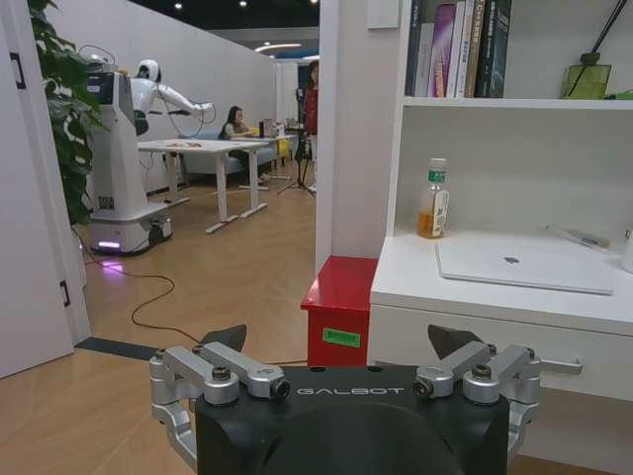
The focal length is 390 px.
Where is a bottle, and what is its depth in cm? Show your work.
Location: (433, 203)
Edge pixels: (429, 237), (440, 159)
Size in the image = √((440 − 429)² + (237 − 159)²) = 79 px
Actual size ≈ 19.7 cm
Depth = focal length × actual size / size in the image = 390 × 19.7 / 79 = 97.3 cm
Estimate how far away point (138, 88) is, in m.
2.954
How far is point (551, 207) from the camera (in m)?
1.114
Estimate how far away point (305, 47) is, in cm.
584.4
